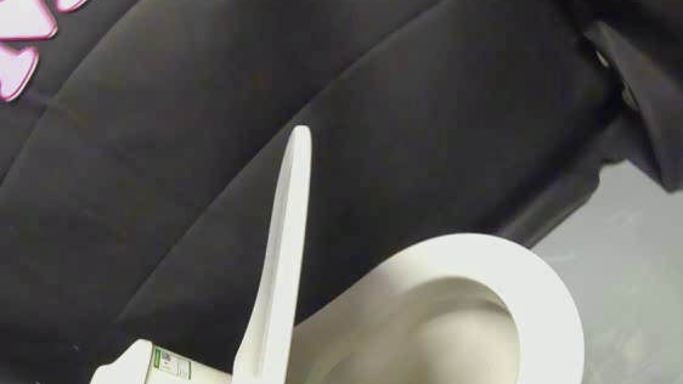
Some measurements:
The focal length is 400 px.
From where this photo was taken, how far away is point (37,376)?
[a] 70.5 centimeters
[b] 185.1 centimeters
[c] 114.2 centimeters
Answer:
[a]
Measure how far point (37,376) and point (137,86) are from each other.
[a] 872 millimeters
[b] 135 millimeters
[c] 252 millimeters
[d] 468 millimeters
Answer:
[a]
